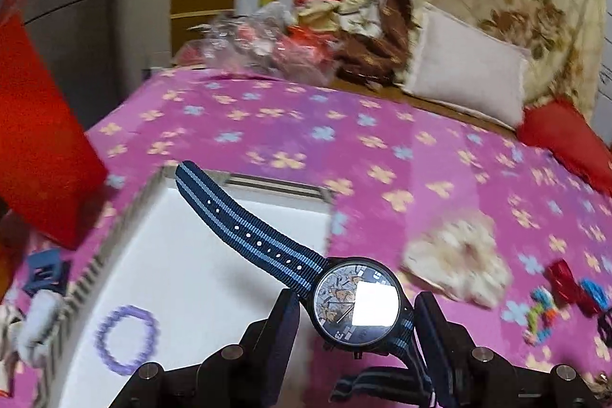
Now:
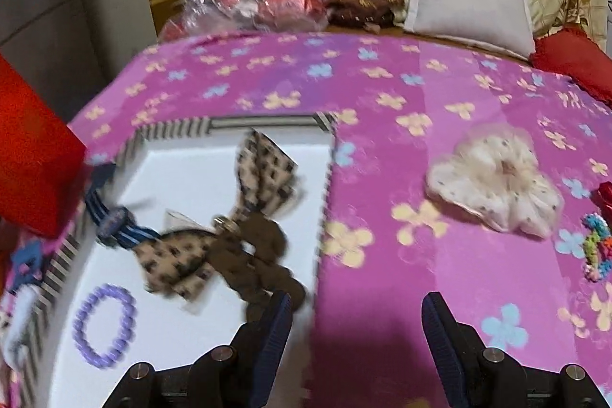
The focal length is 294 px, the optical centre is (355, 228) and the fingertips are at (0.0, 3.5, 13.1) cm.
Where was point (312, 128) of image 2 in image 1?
[315, 198]
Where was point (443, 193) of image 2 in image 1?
[413, 268]
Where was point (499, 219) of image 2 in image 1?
[456, 293]
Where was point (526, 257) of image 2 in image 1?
[475, 322]
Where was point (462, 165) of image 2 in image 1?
[432, 245]
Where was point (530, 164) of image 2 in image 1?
[488, 247]
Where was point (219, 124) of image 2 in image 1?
[236, 180]
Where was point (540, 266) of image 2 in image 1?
[485, 330]
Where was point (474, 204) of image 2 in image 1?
[436, 279]
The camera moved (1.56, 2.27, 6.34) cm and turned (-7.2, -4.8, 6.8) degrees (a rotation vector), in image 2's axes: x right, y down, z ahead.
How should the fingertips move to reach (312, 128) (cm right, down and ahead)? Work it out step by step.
In image 1: (315, 198)
Lens distortion: too large to triangulate
Depth ~ 25.9 cm
Right of the camera ~ -4.0 cm
Down from the camera ~ -9.3 cm
Offset = (right, down, depth) - fingertips = (-4.0, -9.3, 25.9) - (0.0, 3.5, 13.1) = (-4.0, -12.8, 12.8) cm
If I closed now, would that point be between the fingertips? no
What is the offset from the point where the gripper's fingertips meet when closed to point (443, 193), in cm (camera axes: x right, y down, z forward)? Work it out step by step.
In image 1: (413, 268)
Lens distortion: too large to triangulate
Depth ~ 21.4 cm
Right of the camera ~ 6.6 cm
Down from the camera ~ -2.7 cm
Offset = (right, down, depth) - fingertips = (6.6, -2.7, 21.4) - (0.0, 3.5, 13.1) = (6.6, -6.2, 8.3) cm
If I closed now, would that point be between the fingertips? no
